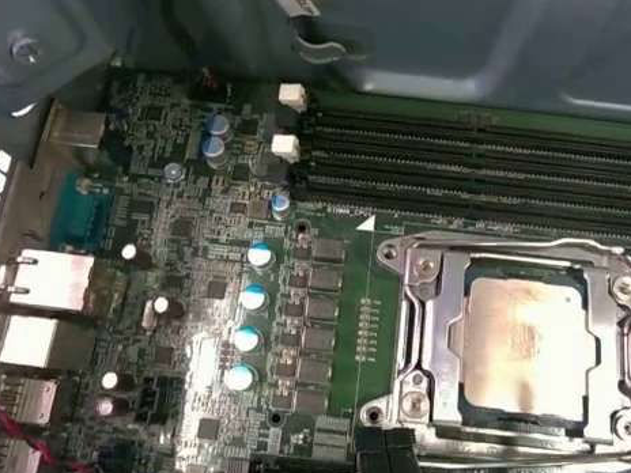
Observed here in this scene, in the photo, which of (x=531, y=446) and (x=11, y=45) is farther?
(x=531, y=446)

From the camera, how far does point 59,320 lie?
0.163 metres

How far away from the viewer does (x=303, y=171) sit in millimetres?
186

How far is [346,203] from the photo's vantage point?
7.69 inches

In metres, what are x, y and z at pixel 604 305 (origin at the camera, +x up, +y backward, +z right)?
(-0.023, -0.176, 0.098)

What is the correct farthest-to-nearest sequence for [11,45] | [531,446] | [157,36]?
1. [157,36]
2. [531,446]
3. [11,45]

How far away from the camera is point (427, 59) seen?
0.633ft

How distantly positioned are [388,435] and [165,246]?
3.99 inches

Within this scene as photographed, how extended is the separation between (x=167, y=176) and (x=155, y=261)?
3.1 centimetres

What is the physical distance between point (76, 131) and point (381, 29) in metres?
0.106

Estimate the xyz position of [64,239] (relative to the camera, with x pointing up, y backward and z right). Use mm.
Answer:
(-1, -188, -85)

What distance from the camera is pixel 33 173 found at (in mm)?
175

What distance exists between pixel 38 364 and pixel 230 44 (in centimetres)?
12.1

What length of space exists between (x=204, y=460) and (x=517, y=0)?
17.2cm

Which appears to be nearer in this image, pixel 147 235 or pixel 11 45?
pixel 11 45

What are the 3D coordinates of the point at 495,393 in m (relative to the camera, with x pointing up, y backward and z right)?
(-0.051, -0.169, 0.058)

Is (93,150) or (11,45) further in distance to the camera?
(93,150)

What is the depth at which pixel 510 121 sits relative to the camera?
7.98 inches

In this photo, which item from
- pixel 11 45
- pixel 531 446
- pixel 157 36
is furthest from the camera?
pixel 157 36

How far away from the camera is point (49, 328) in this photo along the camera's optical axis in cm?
16.1

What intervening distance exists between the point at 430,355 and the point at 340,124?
0.089 m

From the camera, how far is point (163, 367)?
0.184 meters

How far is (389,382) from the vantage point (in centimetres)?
17.8
